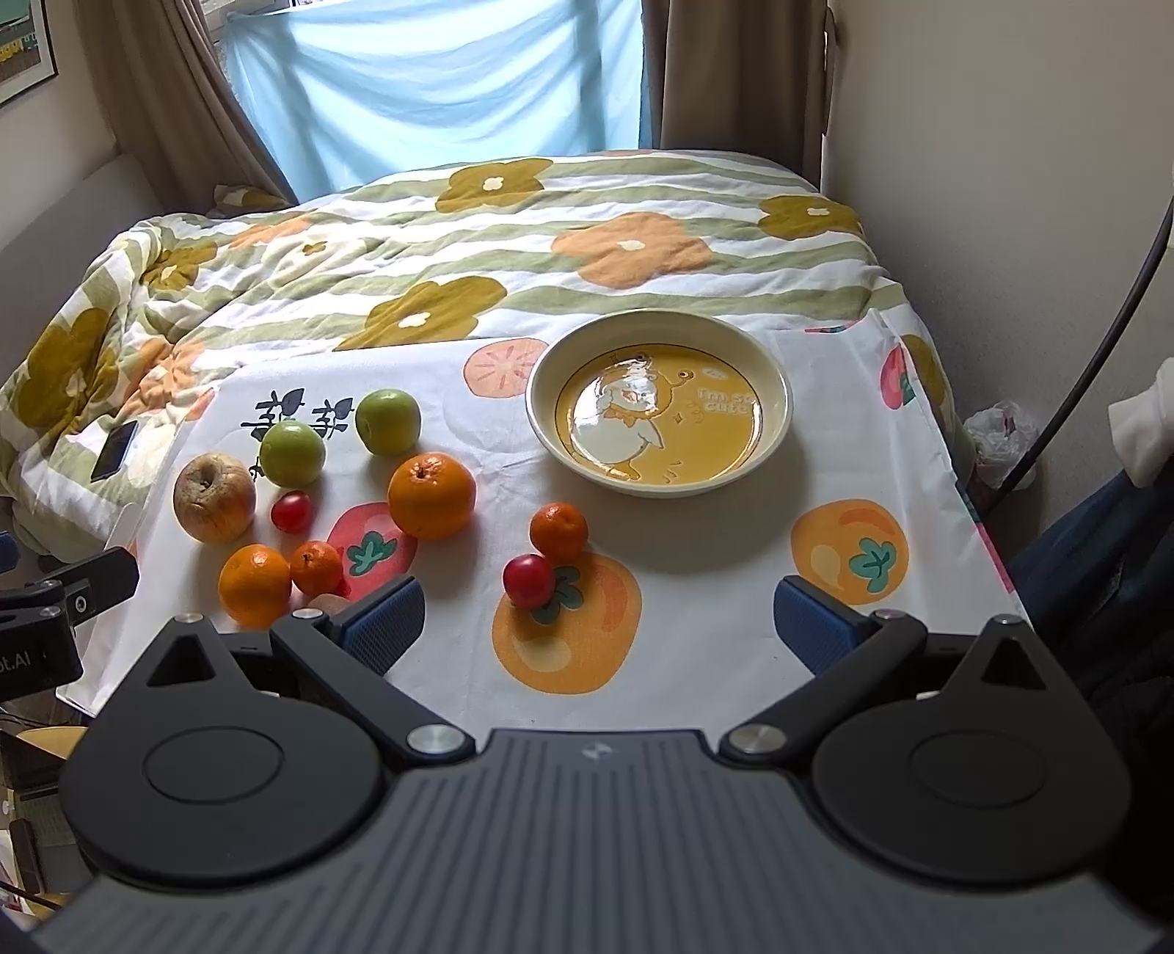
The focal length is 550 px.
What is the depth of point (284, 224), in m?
1.10
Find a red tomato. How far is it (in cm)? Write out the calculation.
Location: (527, 577)
Edges: (524, 555), (534, 608)
Size in the image = √((534 - 524)² + (608 - 555)²) = 54 px
Real size ≈ 3.2 cm
Depth = focal length × real size / size in the image = 550 × 3.2 / 54 = 32.6 cm
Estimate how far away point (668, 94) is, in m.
1.25
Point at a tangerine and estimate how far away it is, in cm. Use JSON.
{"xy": [254, 584], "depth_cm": 30.1}
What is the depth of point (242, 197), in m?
1.37
